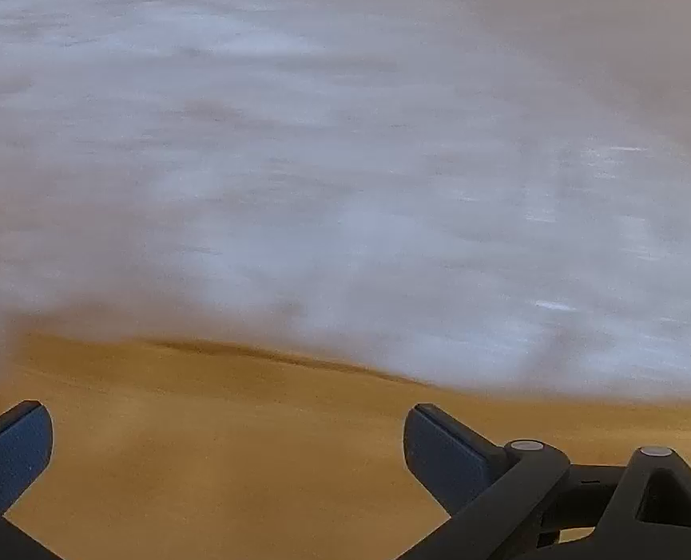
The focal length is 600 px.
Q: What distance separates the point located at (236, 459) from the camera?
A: About 7.8 inches.
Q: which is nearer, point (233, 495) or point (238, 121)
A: That's point (233, 495).
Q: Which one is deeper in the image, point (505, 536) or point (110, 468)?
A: The more distant is point (110, 468).
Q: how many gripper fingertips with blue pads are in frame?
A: Two
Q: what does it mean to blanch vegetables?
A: Boil briefly, then chill in ice water
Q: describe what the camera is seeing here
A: A motion-blurred view past dark gripper fingers of a pale, whitish-grey material with a smooth yellow-orange surface below it.
